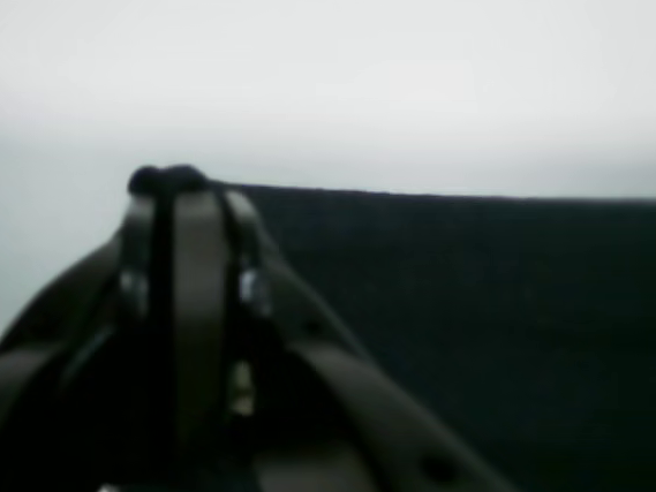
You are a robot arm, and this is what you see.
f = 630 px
From the camera, how far is the T-shirt @ (585,337), in millimetres?
=> 203
From the camera, how far is point (268,27), in millimetres?
=> 222
From the camera, how far is point (472,315), in millimetres?
=> 199
From the camera, how far is point (615,188), in millimetres?
=> 227
From the camera, how far is point (552,489), in millimetres?
=> 193
From the camera, how far is point (66,251), in millimetres?
=> 196
